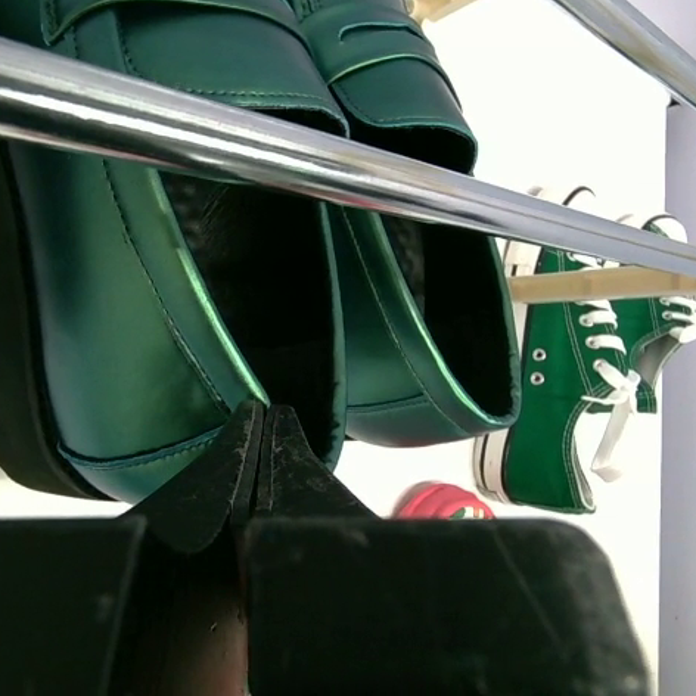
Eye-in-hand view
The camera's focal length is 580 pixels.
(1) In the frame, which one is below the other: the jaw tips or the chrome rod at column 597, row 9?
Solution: The jaw tips.
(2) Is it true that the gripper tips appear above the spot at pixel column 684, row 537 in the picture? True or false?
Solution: True.
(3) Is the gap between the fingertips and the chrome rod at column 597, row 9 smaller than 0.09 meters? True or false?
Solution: False.
